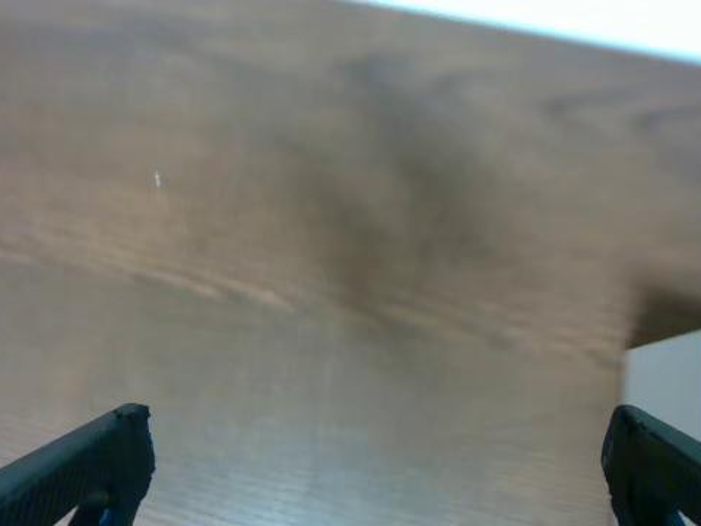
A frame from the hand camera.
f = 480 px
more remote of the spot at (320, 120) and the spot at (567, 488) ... The spot at (320, 120)
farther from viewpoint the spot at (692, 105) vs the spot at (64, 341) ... The spot at (692, 105)
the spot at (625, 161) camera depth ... 0.445 m
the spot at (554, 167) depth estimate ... 0.441 m
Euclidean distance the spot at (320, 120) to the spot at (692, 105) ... 0.382 m
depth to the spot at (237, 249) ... 0.407 m
